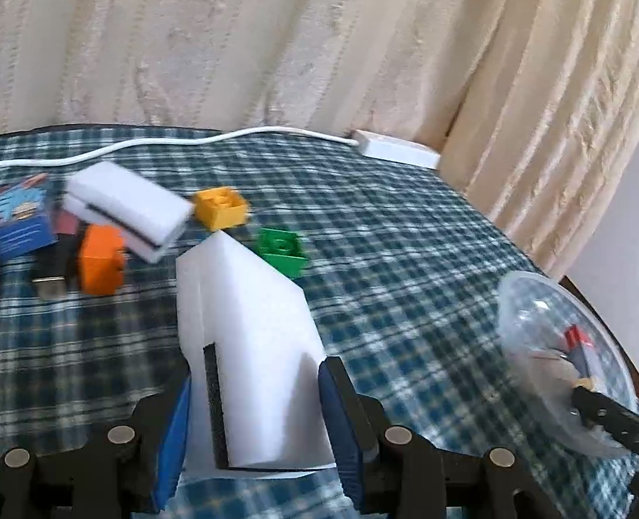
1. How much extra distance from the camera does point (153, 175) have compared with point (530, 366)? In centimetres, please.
about 7.9 centimeters
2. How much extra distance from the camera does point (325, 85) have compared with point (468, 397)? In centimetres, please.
about 23.2 centimeters
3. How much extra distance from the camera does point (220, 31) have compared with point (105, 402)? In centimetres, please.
about 19.8 centimeters
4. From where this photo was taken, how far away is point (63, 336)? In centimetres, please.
about 15.8 centimeters
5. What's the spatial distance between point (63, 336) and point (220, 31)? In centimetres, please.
about 35.8 centimeters
